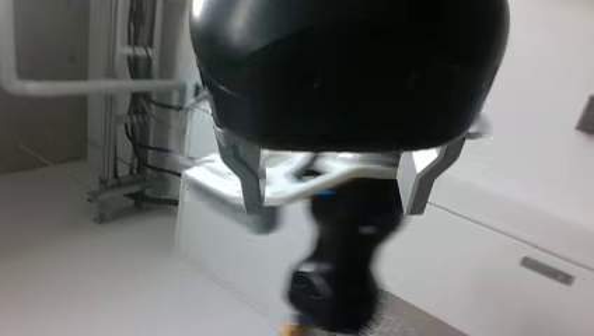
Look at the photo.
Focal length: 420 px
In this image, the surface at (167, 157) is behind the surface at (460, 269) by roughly 0.95 m.
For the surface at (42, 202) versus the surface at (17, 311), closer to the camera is the surface at (17, 311).
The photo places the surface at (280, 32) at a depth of 0.07 m.
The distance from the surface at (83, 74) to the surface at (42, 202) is 0.72 m.
